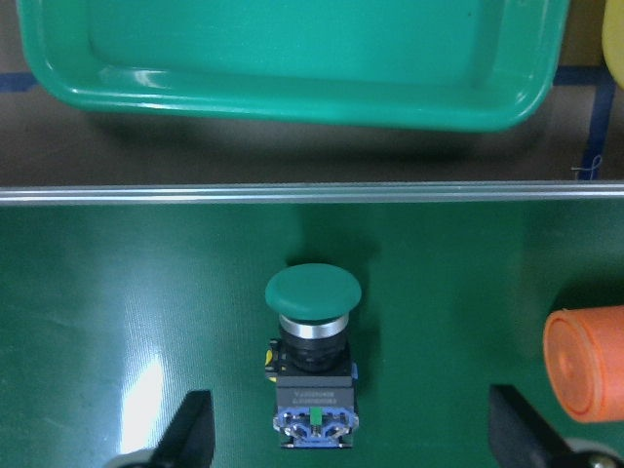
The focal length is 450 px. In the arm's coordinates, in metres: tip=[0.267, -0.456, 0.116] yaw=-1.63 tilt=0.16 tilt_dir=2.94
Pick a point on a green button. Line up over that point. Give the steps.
Green button: pixel (310, 292)
Going straight down, the gripper lands at: (343, 350)
Error right in the image ≈ -0.014 m
Error up in the image ≈ 0.025 m
Image right, in the arm's axes = (cos(yaw), sin(yaw)) = (cos(-1.63), sin(-1.63)) = (-0.059, -0.998)
Image up, in the arm's axes = (-sin(yaw), cos(yaw)) = (0.998, -0.059)
Move = error right * image right + error up * image up = -0.014 * (-0.059, -0.998) + 0.025 * (0.998, -0.059) = (0.026, 0.012) m
New position = tip + move = (0.267, -0.456) + (0.026, 0.012) = (0.293, -0.444) m
Distance to move = sqrt(0.026^2 + 0.012^2) = 0.029 m
Already lined up (within 0.02 m)? 0.029 >= 0.02, so no
